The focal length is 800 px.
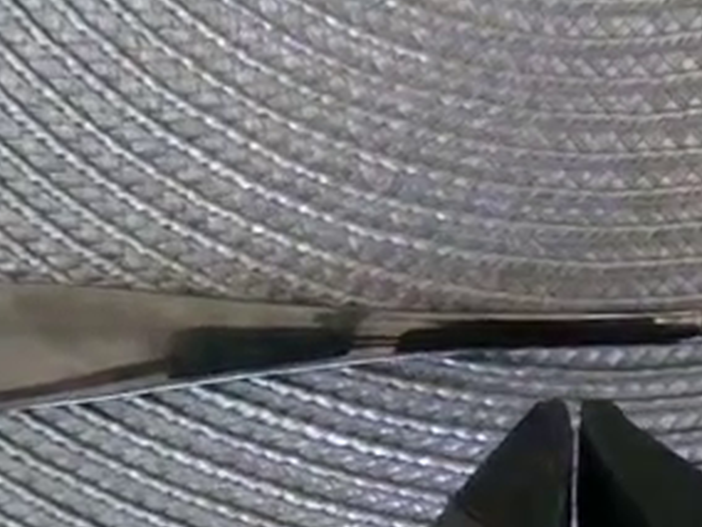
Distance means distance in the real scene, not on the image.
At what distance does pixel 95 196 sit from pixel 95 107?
1.3cm

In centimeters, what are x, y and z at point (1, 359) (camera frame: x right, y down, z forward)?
(-4.9, 1.4, 12.3)

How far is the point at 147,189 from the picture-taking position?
122 millimetres

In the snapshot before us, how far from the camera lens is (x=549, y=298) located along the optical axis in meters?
0.113

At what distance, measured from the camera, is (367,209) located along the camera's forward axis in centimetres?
11.8

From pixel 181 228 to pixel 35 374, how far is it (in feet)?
0.096

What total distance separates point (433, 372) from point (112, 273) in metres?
0.048

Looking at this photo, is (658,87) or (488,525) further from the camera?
(658,87)

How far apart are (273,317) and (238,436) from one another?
0.062 feet

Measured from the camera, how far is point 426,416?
116 mm

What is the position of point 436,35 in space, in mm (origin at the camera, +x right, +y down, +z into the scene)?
(12, -32, 114)

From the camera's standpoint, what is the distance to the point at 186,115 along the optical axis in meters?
0.121

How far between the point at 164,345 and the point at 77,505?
2.9 centimetres

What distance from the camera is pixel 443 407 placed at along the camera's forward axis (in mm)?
116

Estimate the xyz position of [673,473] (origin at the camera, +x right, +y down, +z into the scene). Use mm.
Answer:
(31, 21, 73)

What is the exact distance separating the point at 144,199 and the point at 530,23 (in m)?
0.060

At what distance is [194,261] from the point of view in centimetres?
12.2

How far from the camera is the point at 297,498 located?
120 mm

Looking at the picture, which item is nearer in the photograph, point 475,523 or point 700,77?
point 475,523

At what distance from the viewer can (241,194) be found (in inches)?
4.73

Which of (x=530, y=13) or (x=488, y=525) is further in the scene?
(x=530, y=13)
